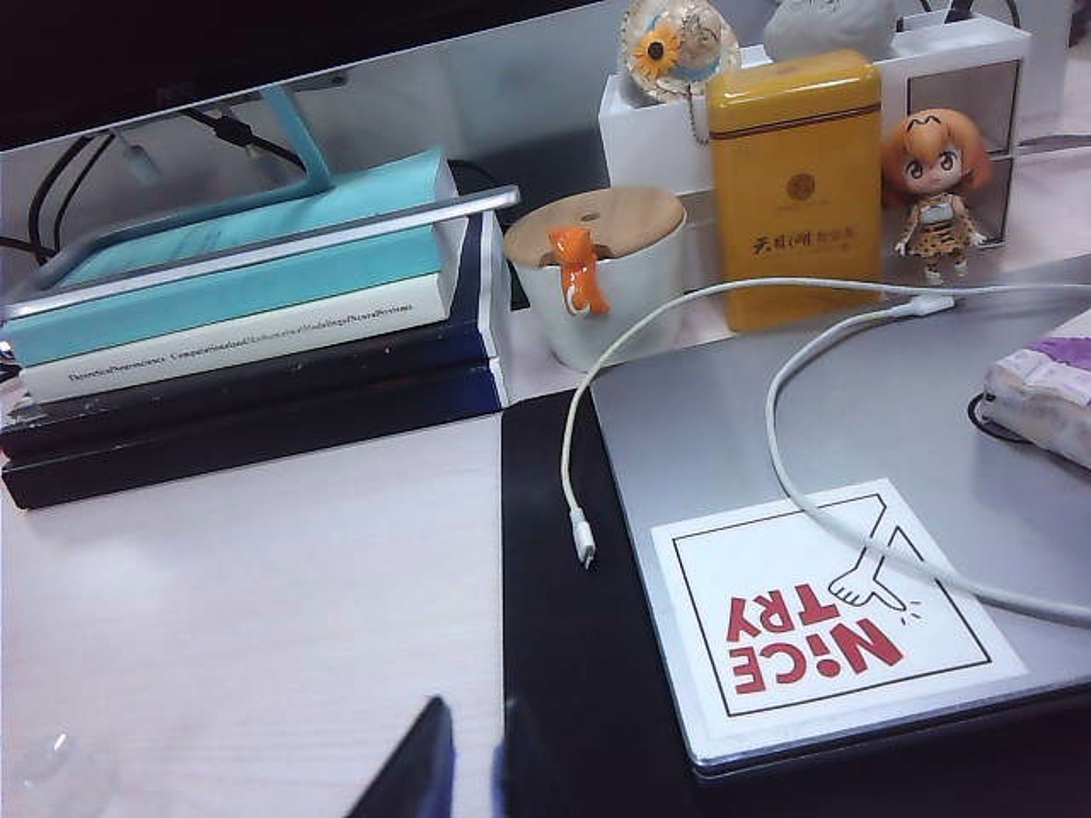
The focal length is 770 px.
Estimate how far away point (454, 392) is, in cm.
44.5
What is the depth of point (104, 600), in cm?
37.7
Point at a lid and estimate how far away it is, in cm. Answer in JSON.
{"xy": [626, 220], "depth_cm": 43.3}
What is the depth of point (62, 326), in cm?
45.0
